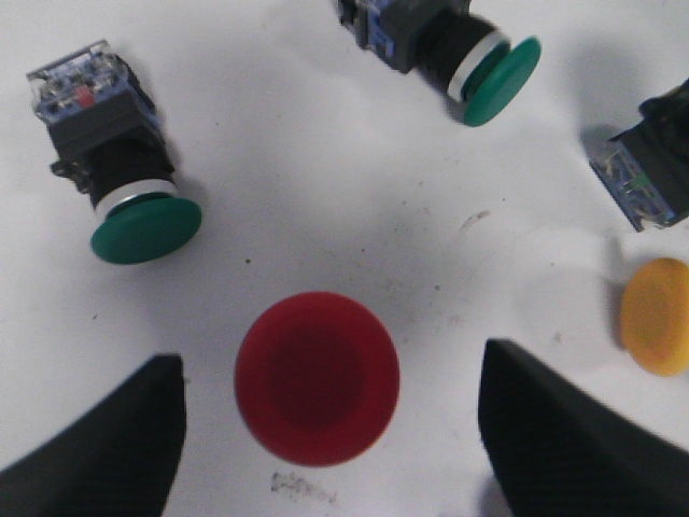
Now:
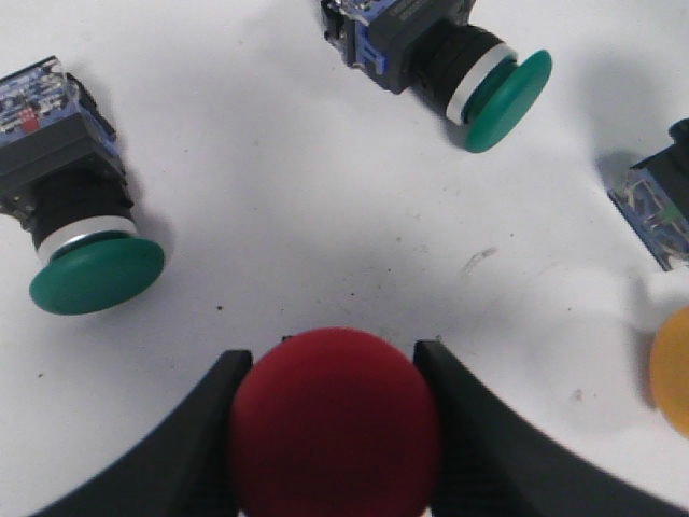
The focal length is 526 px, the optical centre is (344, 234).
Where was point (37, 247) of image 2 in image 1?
[94, 205]
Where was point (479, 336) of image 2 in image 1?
[473, 287]
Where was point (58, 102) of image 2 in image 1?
[109, 80]
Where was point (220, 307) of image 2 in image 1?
[248, 260]
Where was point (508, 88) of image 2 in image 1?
[501, 69]
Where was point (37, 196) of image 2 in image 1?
[93, 162]
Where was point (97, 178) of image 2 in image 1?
[144, 146]
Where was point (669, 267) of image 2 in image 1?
[641, 228]
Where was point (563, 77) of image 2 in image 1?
[553, 59]
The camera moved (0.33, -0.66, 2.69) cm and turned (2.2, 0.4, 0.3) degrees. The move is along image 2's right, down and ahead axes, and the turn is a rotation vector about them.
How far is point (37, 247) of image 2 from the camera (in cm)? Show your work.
Same point in image 1: (94, 205)
Lens distortion: small
Without the rotation = (94, 205) rotated by (-2.2, -0.4, -0.3) degrees = (90, 226)
Parallax in x = 90 - 37 = 53 px
Pixels from centre = 90 - 344 = -254 px
Depth = (focal length * move right - pixels from centre * move ahead) / parallax = (526 * 0.33 - (-254) * 2.69) / 53 = (173.58 - (-683.26)) / 53 = 856.84 / 53 = 16.2 cm
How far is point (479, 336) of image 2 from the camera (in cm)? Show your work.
Same point in image 1: (473, 287)
Lens distortion: small
Without the rotation = (473, 287) rotated by (-2.2, -0.4, -0.3) degrees = (470, 307)
Parallax in y = 307 - 336 = -29 px
Pixels from centre = 307 - 234 = 73 px
Depth = (focal length * move down - pixels from centre * move ahead) / parallax = (526 * (-0.66) - 73 * 2.69) / (-29) = (-347.16 - 196.37) / (-29) = -543.53 / (-29) = 18.7 cm
